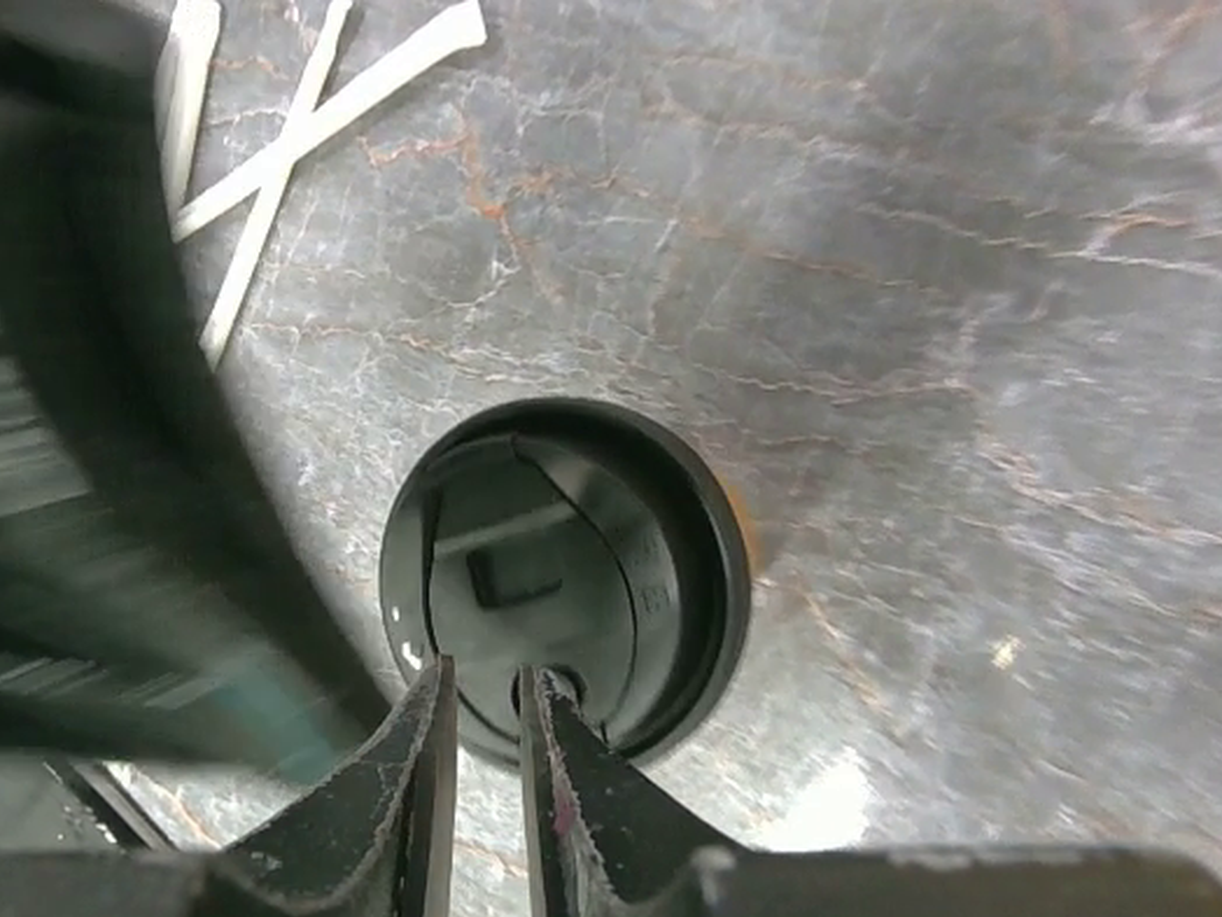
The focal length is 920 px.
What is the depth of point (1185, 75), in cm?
22.0
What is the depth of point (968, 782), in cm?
25.8
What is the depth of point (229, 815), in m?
0.384
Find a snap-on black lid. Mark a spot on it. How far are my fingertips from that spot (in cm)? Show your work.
Where the fingertips would meet: pixel (487, 689), depth ≈ 14.9 cm
Snap-on black lid: pixel (563, 537), depth ≈ 19.2 cm
Forward = object depth - fingertip depth = 19.2 - 14.9 = 4.3 cm
Right of the fingertips ≈ 1.5 cm
Down from the fingertips ≈ -2.6 cm
Distance = √(forward² + right² + down²) = √(4.3² + 1.5² + (-2.6)²) = 5.2 cm
